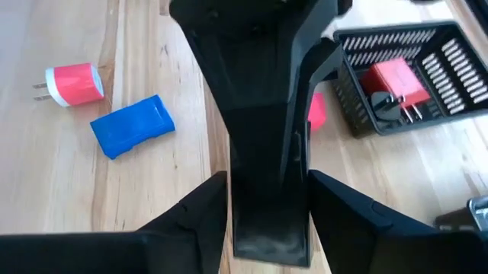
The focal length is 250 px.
Question: Is the red plug block located at (396, 80) more or less of a hazard to an arm working on the right side of the view than to one on the left?
(A) more (B) less
Answer: (A)

Question: If each half of the frame held a separate inventory, which half's inventory, left or right, would contain the red plug block located at (396, 80)?
(A) right (B) left
Answer: (A)

